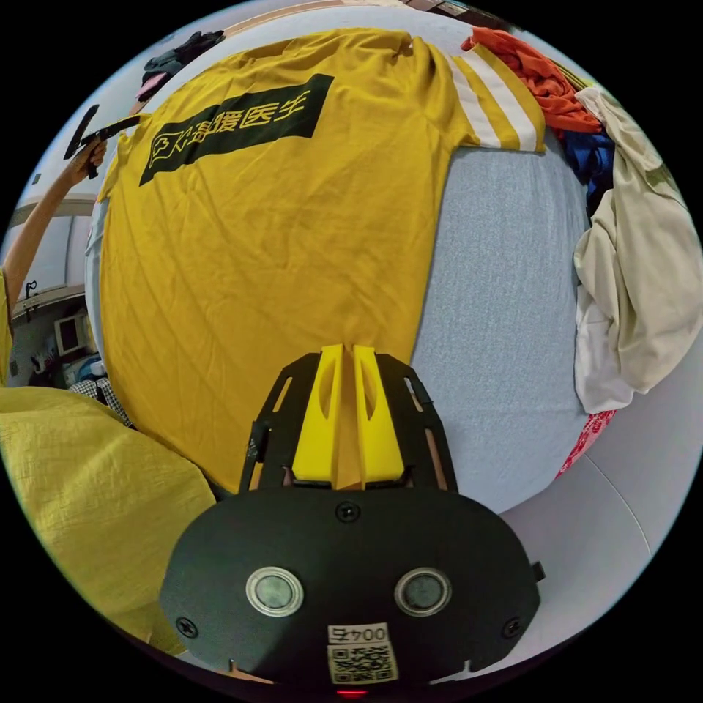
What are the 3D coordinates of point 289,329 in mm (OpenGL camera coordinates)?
(-62, 28, -193)

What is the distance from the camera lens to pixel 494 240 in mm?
150

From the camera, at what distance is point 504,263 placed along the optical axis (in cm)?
15.6

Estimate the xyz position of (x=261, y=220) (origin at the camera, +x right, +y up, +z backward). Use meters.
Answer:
(-0.089, 0.134, -0.161)

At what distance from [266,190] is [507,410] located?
1.190 feet

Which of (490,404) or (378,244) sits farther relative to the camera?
(490,404)

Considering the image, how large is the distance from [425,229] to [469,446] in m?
0.250

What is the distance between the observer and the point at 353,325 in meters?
0.187

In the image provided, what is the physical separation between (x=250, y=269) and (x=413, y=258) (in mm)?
156

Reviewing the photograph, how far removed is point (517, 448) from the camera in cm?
22.0

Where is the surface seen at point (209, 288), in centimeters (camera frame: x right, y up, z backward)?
(-16.0, 7.6, -18.6)

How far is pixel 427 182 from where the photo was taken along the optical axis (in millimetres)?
134

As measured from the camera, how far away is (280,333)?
0.640 ft

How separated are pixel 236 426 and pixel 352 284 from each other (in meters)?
0.231

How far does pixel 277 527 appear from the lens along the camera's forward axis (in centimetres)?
4.0

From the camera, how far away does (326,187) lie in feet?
0.486

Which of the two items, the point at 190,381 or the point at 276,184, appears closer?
the point at 276,184

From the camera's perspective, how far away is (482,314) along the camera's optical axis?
0.174 meters

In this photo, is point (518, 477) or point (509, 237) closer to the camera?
point (509, 237)

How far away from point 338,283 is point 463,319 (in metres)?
0.123

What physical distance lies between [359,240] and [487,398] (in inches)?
8.40
